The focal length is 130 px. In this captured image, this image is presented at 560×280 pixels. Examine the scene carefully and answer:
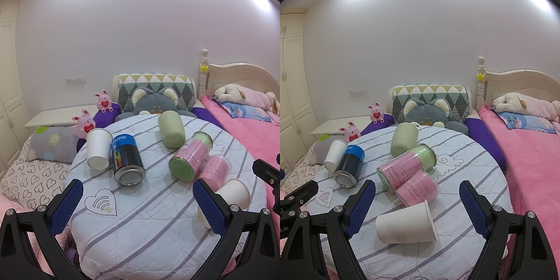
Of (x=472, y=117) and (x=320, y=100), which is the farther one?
(x=320, y=100)

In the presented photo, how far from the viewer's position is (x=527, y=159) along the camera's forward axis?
53.7cm

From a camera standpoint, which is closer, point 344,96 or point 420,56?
point 420,56

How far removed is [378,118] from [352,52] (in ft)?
2.965

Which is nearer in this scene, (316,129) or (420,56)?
(420,56)

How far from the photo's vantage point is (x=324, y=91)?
53.65 inches

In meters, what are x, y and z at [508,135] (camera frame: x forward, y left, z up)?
(0.747, -0.589, 0.038)

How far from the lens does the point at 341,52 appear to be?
1.078 meters

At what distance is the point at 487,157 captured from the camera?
364mm

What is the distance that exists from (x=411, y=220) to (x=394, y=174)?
0.113 m

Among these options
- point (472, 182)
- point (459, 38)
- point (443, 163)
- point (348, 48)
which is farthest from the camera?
point (348, 48)

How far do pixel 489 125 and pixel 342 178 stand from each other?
3.206 feet

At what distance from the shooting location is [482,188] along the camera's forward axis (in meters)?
0.267

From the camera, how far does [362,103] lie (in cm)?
140.4

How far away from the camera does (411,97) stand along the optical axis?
109.9cm

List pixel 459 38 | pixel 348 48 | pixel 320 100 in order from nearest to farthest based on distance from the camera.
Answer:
pixel 459 38 < pixel 348 48 < pixel 320 100

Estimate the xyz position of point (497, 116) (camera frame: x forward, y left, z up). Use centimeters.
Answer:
(99.8, -67.3, 20.9)

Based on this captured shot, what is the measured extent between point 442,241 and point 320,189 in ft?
1.079

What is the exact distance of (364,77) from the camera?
1.239 metres

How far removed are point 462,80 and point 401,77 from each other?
59.3 cm

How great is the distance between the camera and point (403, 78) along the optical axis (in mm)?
1203

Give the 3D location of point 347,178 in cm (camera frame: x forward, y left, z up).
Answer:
(26.8, 16.9, -8.8)

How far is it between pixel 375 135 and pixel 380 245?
421 mm
